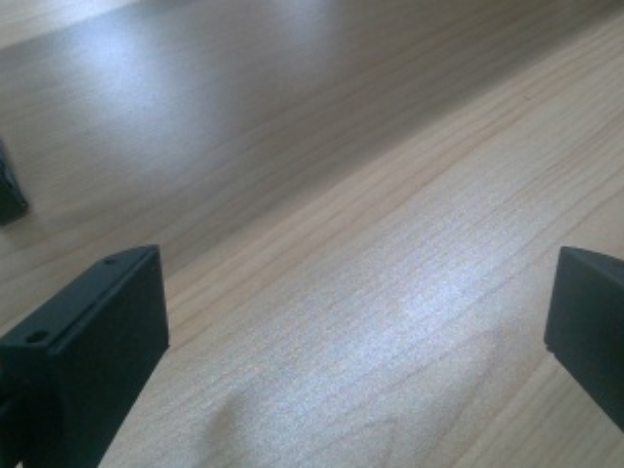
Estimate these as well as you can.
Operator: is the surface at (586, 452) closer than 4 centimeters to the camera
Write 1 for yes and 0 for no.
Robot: 0
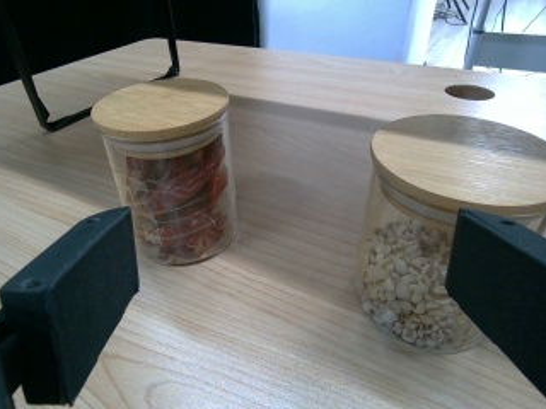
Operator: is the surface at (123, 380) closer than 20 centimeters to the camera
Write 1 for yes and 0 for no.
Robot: 1
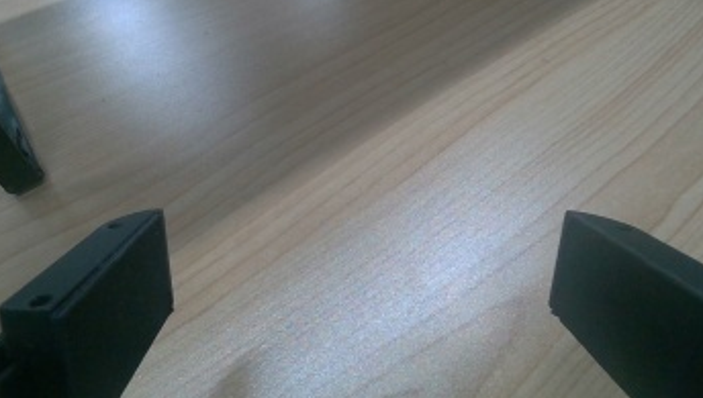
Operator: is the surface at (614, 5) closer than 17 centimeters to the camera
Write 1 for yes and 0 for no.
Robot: 0
